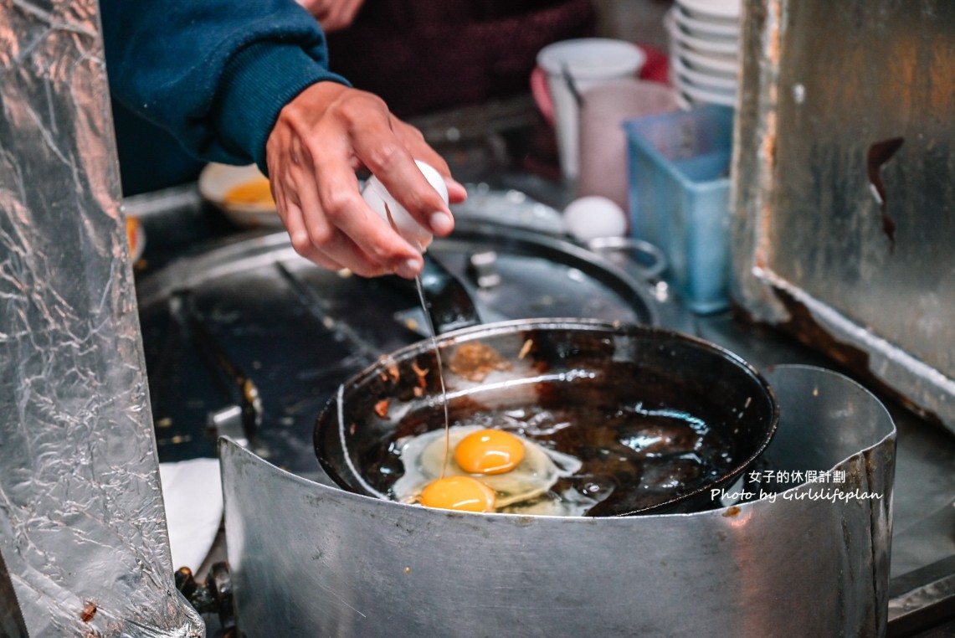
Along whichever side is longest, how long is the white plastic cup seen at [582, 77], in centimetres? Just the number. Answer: 12.5
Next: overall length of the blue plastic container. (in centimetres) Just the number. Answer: 15.3
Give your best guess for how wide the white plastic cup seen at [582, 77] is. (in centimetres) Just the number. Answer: 8.7
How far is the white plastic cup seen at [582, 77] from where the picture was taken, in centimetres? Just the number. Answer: 130.7
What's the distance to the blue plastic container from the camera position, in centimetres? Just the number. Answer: 107.9
